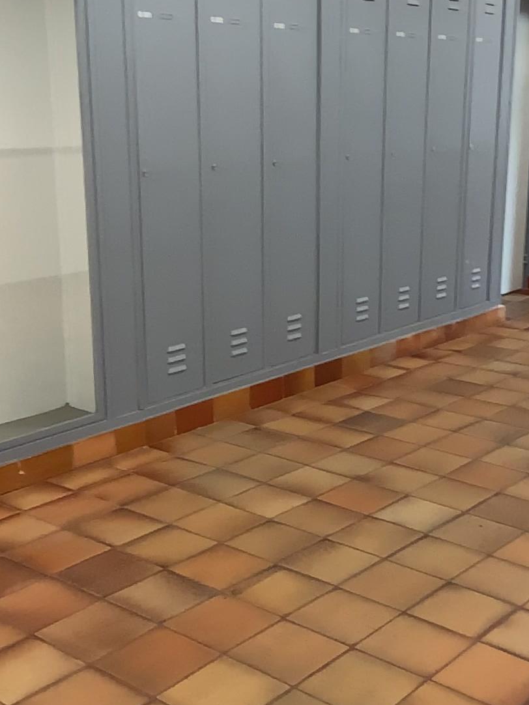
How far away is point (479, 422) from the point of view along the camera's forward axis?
472cm

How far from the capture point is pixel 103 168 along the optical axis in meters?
4.12

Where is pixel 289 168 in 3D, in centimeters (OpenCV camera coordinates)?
(12, -89, 499)

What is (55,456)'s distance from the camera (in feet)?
13.9

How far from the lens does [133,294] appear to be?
170 inches

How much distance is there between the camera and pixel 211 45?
14.8 ft

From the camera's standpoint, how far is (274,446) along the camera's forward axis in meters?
4.41

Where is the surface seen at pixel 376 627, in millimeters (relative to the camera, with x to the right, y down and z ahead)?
(323, 786, 2962)

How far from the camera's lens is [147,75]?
13.8 ft

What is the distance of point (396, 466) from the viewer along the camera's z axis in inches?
165

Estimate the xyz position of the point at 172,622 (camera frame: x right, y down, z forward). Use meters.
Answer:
(-0.26, 0.77, 3.00)

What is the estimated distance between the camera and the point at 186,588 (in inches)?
126
